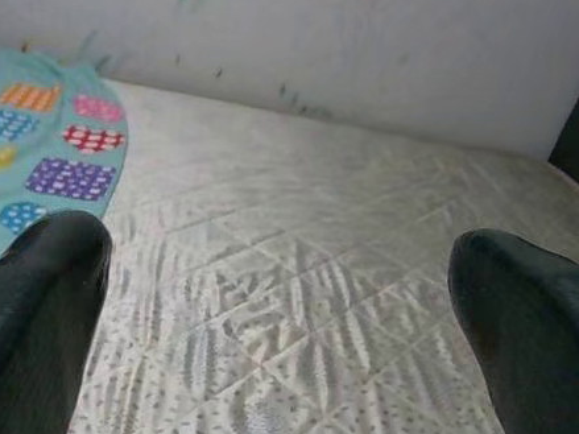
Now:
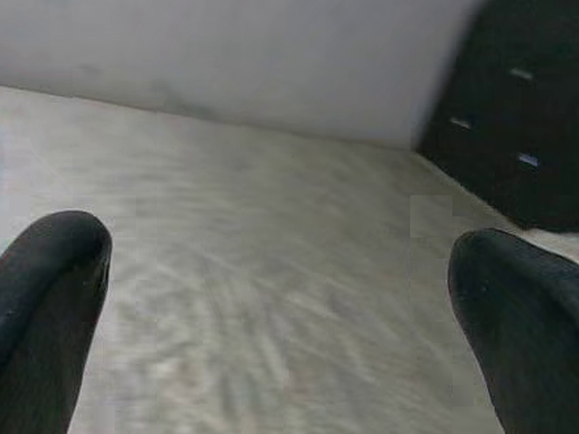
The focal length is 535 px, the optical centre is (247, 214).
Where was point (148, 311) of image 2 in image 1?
[242, 286]
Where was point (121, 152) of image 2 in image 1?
[239, 146]
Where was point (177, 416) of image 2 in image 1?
[258, 375]
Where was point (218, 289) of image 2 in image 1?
[313, 273]
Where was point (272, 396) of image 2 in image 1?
[351, 373]
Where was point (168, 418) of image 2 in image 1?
[249, 376]
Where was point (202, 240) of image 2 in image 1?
[304, 229]
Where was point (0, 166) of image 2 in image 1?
[132, 153]
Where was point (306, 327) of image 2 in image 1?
[396, 317]
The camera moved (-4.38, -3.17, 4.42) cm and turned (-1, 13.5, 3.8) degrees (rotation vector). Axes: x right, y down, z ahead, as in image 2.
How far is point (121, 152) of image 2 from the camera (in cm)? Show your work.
Match in image 1: (239, 146)
Lens distortion: small
Without the rotation = (239, 146) rotated by (1, -13.5, -3.8) degrees = (105, 139)
Disparity in x = 105 - 121 = -16 px
Pixels from centre = 105 - 247 = -142 px
Depth = (focal length × move right - pixels from centre × move ahead) / disparity = (535 × (-4.38) - (-142) × 4.42) / (-16) = (-2343.3 - (-627.64)) / (-16) = -1715.66 / (-16) = 107.2 cm
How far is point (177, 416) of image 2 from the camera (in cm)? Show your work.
Match in image 1: (258, 375)
Lens distortion: small
Without the rotation = (258, 375) rotated by (1, -13.5, -3.8) degrees = (141, 371)
Disparity in y = 371 - 416 = -45 px
Pixels from centre = 371 - 214 = 157 px
Depth = (focal length × move down - pixels from centre × move ahead) / disparity = (535 × (-3.17) - 157 × 4.42) / (-45) = (-1695.95 - 693.94) / (-45) = -2389.89 / (-45) = 53.1 cm
